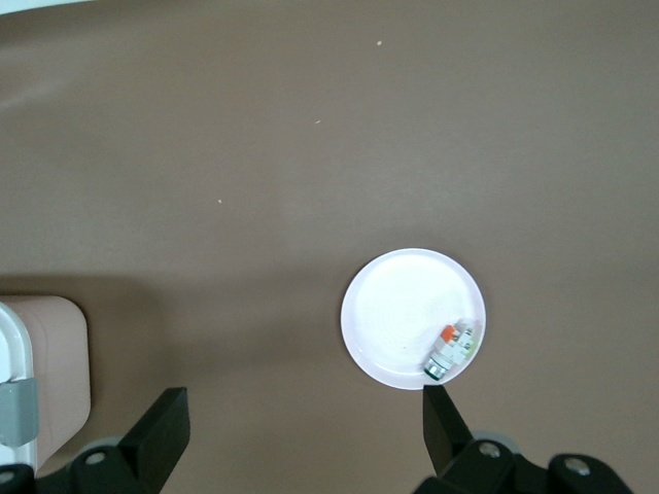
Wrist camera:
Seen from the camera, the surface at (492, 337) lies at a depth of 529 millimetres.
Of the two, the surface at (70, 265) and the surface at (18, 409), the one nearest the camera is the surface at (18, 409).
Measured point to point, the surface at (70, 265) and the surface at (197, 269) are 181 millimetres apart.
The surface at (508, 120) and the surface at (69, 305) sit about 626 millimetres from each other.
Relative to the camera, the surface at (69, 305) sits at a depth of 525 millimetres.
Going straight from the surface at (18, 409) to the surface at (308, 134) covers 443 millimetres.
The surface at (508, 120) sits 514 millimetres from the camera.
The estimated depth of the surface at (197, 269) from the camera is 542 millimetres.
